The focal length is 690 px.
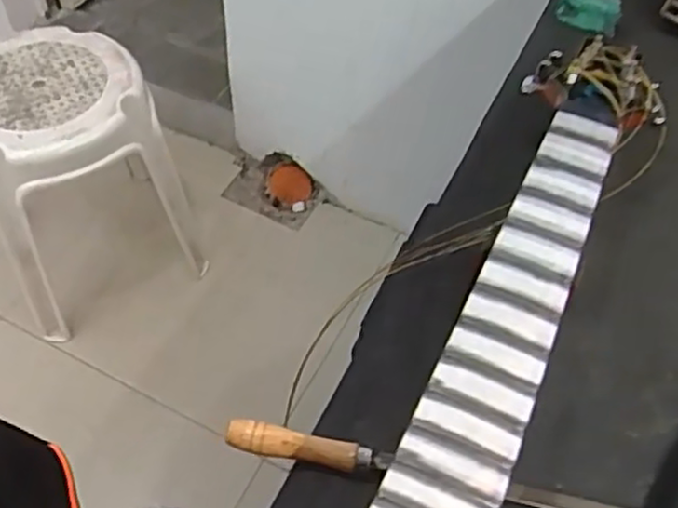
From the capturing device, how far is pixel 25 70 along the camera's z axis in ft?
3.79

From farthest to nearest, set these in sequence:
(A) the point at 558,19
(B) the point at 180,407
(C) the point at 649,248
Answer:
1. (B) the point at 180,407
2. (A) the point at 558,19
3. (C) the point at 649,248

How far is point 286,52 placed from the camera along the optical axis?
4.473ft

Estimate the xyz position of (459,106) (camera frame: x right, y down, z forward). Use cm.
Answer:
(22.3, -27.3, 127.9)

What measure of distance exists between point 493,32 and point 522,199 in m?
0.80

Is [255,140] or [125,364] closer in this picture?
[125,364]

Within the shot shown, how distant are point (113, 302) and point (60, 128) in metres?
0.47

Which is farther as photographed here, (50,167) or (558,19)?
(50,167)

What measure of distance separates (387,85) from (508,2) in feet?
0.94

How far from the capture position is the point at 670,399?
48.0 cm

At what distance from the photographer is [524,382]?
1.166ft

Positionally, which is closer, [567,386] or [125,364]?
[567,386]

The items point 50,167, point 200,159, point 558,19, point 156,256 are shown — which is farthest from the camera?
point 200,159

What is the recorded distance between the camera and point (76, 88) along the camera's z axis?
3.693 feet

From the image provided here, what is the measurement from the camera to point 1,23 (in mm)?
1755

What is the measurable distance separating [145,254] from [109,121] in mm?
493

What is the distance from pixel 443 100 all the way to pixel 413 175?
20.7 centimetres

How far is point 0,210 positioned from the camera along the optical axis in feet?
3.57

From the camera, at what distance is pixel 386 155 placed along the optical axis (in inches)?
56.40

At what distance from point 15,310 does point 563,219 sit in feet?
4.02

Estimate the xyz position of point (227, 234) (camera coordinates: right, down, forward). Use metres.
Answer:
(-0.250, -0.043, 1.539)

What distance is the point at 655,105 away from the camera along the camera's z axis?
566mm

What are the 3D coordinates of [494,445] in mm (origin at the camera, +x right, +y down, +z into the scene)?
(75, 93, 334)
